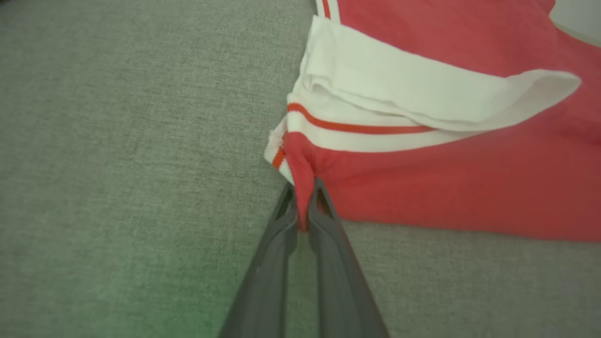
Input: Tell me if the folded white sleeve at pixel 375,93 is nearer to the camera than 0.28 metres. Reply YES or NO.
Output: YES.
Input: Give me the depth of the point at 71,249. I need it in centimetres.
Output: 8.8
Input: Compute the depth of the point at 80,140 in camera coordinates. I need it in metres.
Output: 0.099
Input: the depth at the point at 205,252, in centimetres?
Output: 9.5
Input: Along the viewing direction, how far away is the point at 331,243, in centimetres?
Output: 7.2
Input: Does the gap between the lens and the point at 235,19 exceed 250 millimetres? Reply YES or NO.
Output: NO.
